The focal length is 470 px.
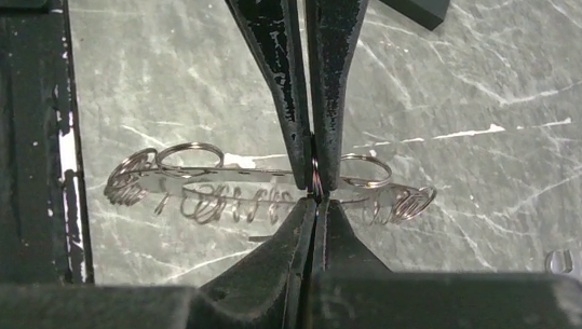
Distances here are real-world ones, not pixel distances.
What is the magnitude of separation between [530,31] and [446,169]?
242 mm

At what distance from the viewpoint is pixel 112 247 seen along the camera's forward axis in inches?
14.74

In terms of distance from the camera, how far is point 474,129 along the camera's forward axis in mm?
503

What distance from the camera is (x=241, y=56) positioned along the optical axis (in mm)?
440

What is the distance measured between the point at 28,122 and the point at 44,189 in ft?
0.17

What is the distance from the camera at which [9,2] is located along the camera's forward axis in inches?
15.14

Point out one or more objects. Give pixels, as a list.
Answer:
- keyring (219,183)

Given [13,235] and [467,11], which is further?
[467,11]

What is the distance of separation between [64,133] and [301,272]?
0.35 meters

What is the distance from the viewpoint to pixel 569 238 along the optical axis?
0.51 metres

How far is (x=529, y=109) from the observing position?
53.4cm

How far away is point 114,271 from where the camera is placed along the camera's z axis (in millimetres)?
371

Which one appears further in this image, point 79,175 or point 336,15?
point 79,175

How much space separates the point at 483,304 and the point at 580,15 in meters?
0.72

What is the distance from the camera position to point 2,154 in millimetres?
365

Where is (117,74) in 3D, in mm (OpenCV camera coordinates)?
(-144, -75, 405)

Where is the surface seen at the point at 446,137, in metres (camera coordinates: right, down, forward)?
(0.167, -0.029, 0.489)

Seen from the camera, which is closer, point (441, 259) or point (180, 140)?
point (180, 140)
